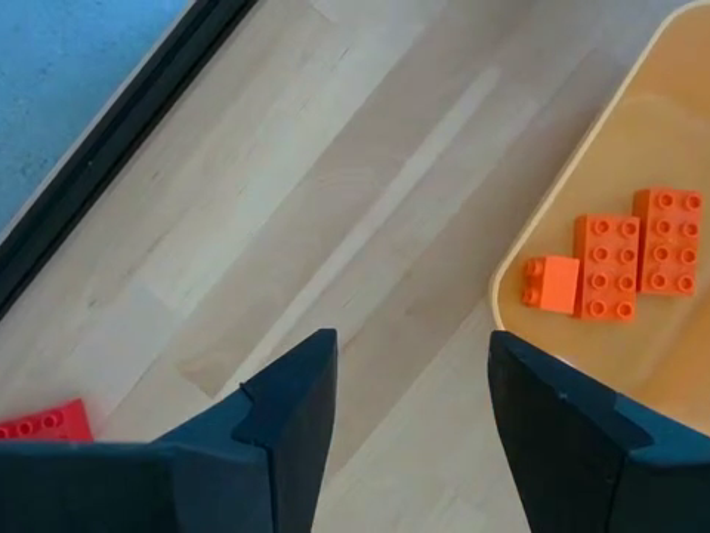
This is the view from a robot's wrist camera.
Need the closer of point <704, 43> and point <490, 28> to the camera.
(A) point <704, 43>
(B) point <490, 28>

(A) point <704, 43>

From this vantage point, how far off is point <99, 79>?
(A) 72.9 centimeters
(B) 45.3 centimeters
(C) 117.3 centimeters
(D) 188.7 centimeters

(C) 117.3 centimeters

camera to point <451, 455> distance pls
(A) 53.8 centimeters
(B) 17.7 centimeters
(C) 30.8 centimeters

(C) 30.8 centimeters

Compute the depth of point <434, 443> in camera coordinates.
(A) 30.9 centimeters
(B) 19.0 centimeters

(A) 30.9 centimeters

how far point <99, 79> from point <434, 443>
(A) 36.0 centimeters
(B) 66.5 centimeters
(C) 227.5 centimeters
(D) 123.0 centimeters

(D) 123.0 centimeters

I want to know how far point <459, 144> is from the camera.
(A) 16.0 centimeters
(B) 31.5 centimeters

(B) 31.5 centimeters

